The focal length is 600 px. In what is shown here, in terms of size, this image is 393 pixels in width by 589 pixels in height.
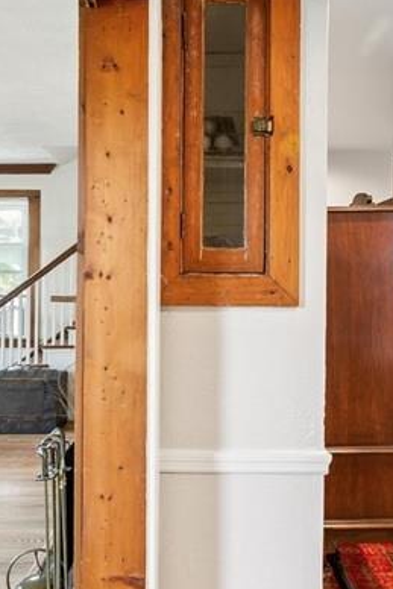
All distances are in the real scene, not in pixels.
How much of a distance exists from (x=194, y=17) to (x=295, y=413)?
46.5 inches

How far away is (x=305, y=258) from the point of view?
5.60 ft

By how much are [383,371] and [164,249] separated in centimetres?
89

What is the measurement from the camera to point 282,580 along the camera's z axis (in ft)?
5.58

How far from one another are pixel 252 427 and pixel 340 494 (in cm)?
58

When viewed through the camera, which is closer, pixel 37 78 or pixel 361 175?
pixel 37 78

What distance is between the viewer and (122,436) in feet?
4.90

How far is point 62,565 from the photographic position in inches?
83.6

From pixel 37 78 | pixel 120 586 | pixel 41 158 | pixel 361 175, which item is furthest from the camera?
pixel 41 158

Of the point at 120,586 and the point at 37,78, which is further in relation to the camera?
the point at 37,78

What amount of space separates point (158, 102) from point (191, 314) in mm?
597

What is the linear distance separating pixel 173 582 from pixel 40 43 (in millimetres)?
3021

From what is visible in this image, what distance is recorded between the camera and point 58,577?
6.98 feet

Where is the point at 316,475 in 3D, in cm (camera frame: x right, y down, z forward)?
(34, 51, 170)

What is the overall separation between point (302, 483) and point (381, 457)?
0.49m

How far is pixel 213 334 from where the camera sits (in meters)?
1.72

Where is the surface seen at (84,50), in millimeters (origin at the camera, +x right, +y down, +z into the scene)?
(-275, -599, 1476)

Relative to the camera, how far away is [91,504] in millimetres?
1500

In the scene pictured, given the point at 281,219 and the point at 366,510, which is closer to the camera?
the point at 281,219

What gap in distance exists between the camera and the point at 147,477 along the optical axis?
1.50 metres

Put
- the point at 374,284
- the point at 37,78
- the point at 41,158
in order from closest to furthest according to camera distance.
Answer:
the point at 374,284
the point at 37,78
the point at 41,158

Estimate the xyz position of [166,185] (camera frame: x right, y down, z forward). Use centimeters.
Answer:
(-9, -31, 172)

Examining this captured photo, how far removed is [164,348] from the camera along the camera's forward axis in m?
1.72
